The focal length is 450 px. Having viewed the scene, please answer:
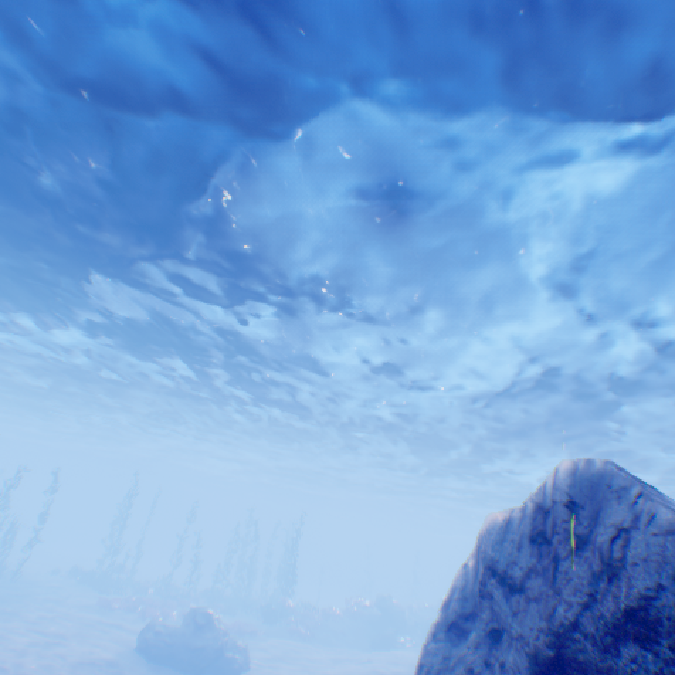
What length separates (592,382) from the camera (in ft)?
55.8

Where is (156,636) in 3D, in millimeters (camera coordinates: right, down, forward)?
(-8241, 13463, 20764)

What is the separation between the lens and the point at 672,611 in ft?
11.9

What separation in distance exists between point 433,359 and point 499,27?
1222 cm

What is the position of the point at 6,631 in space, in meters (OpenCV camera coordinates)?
(-14.55, 12.84, 19.79)

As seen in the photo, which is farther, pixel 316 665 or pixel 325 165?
pixel 316 665

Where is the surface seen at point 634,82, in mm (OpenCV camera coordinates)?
(4560, -3940, 7043)

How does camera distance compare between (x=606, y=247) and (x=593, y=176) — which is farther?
(x=606, y=247)

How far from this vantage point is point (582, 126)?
7841 millimetres

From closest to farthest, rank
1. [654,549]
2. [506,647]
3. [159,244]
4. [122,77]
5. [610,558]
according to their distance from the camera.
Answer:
[654,549], [610,558], [506,647], [122,77], [159,244]

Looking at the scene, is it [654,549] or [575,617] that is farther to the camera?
[575,617]

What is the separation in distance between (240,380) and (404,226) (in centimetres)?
1554

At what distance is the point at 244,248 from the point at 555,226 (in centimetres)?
790

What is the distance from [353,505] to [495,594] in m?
69.0

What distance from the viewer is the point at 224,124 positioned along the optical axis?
8.87 metres

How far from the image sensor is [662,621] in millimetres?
3639

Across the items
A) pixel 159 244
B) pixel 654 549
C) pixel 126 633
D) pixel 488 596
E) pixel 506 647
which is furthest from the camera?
pixel 126 633

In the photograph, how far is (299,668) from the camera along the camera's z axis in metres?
23.7

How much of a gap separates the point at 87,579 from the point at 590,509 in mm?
41690

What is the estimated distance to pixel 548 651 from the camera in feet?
14.6

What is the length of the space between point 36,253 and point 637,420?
24.1 metres

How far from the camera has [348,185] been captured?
9.89 meters

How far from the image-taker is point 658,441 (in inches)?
851
